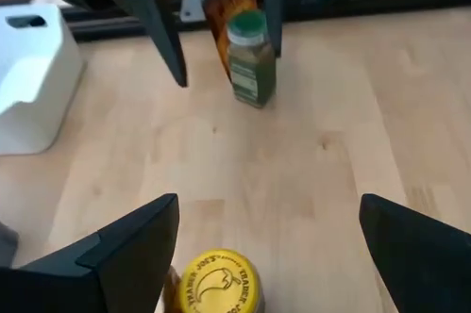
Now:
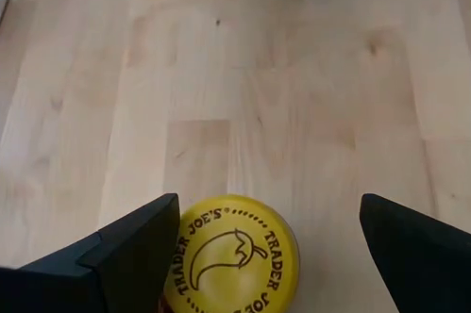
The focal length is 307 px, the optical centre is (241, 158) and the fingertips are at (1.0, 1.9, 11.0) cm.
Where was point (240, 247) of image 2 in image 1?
[225, 277]
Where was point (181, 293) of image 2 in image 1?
[191, 304]
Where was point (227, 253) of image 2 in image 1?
[218, 281]
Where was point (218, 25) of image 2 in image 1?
[215, 132]
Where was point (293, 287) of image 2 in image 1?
[254, 301]
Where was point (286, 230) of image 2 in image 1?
[252, 268]
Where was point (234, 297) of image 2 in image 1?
[220, 306]
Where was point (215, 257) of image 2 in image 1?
[210, 283]
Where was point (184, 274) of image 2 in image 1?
[193, 293]
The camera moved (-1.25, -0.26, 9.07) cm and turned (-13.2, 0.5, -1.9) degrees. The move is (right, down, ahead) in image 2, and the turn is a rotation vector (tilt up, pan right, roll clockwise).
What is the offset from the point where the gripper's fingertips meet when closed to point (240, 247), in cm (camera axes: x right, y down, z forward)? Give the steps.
In image 1: (225, 277)
Lens distortion: small
Without the rotation = (225, 277) rotated by (13.2, -0.5, 1.9) degrees = (221, 201)
Parallax in y = 201 − 247 = -46 px
Pixels from centre = 201 − 158 = 43 px
Depth = (focal length × move down − pixels from centre × move ahead) ÷ parallax = (307 × (-0.26) − 43 × 9.07) ÷ (-46) = (-79.82 − 390.01) ÷ (-46) = -469.83 ÷ (-46) = 10.2 cm
Right of the camera = (x − centre x) × depth ÷ focal length = (240 − 241) × 10.2 ÷ 307 = 0.0 cm
Down from the camera = (y − centre y) × depth ÷ focal length = (247 − 158) × 10.2 ÷ 307 = 3.0 cm
Offset = (right, down, depth) − fingertips = (0.0, 3.0, 10.2) − (1.0, 1.9, 11.0) = (-1.0, 1.1, -0.8) cm
Between the fingers? yes
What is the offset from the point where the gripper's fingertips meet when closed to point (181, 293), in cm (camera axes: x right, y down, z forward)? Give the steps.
In image 1: (191, 304)
Lens distortion: small
Without the rotation = (191, 304) rotated by (13.2, -0.5, 1.9) degrees = (189, 223)
Parallax in y = 223 − 293 = -70 px
Pixels from centre = 223 − 158 = 65 px
Depth = (focal length × move down − pixels from centre × move ahead) ÷ parallax = (307 × (-0.26) − 65 × 9.07) ÷ (-70) = (-79.82 − 589.55) ÷ (-70) = -669.37 ÷ (-70) = 9.6 cm
Right of the camera = (x − centre x) × depth ÷ focal length = (181 − 241) × 9.6 ÷ 307 = -1.9 cm
Down from the camera = (y − centre y) × depth ÷ focal length = (293 − 158) × 9.6 ÷ 307 = 4.2 cm
Offset = (right, down, depth) − fingertips = (-1.9, 4.2, 9.6) − (1.0, 1.9, 11.0) = (-2.9, 2.3, -1.4) cm
Between the fingers? maybe
